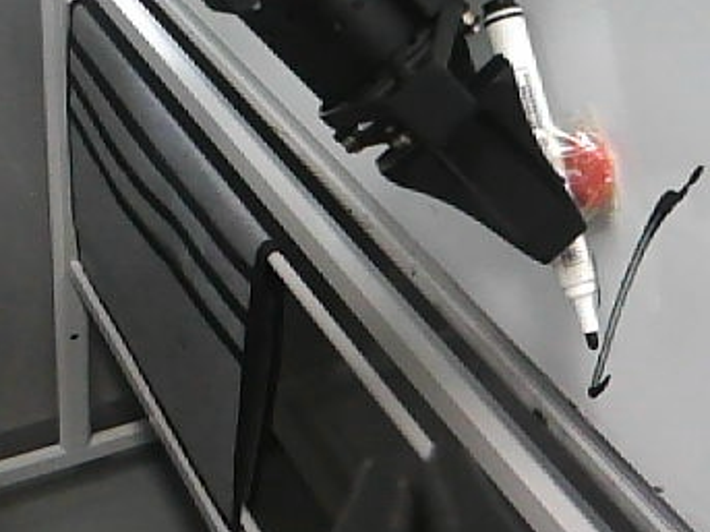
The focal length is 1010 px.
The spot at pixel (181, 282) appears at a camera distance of 79 cm.
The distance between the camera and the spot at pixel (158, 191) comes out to 80 cm.
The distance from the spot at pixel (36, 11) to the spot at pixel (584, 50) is 73 cm.
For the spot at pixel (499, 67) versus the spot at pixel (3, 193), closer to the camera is the spot at pixel (499, 67).
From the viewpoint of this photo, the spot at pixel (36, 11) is 97 cm away.
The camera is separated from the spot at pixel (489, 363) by 46 cm.
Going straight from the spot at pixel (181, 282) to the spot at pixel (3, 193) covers 37 cm.
